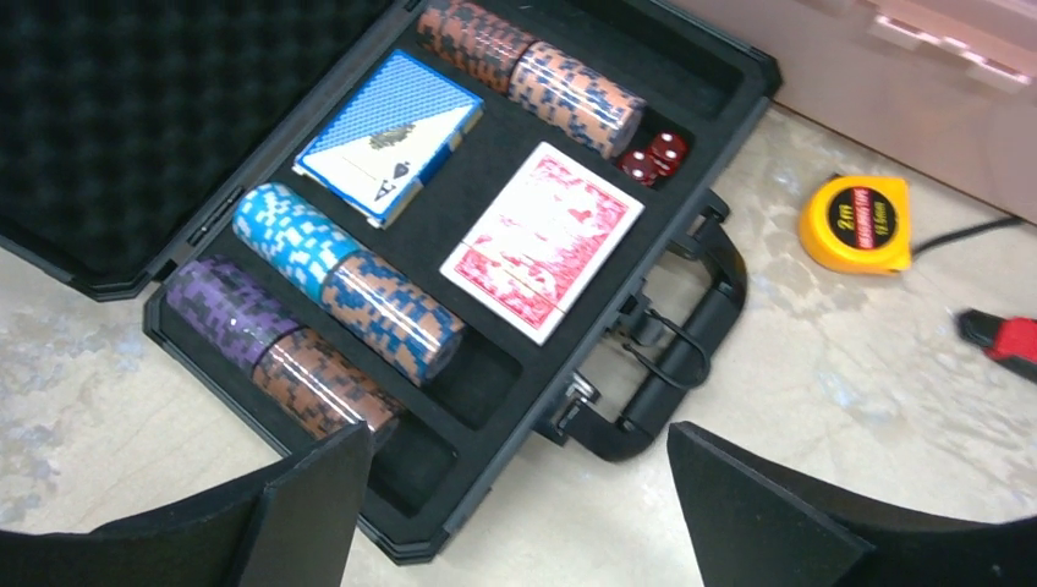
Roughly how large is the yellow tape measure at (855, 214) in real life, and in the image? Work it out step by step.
Actual span: about 5.7 cm
Edge pixels: (855, 176), (855, 273)
Apparent span = 273 - 176 = 97 px
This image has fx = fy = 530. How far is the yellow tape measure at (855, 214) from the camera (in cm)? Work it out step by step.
Distance = focal length * actual span / apparent span = 530 * 5.7 / 97 = 31.1 cm
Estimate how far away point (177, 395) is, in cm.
32.8
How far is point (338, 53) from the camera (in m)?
0.32
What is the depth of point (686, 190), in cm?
28.1
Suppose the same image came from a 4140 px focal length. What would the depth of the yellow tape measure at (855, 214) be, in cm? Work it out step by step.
Distance = focal length * actual span / apparent span = 4140 * 5.7 / 97 = 243.3 cm
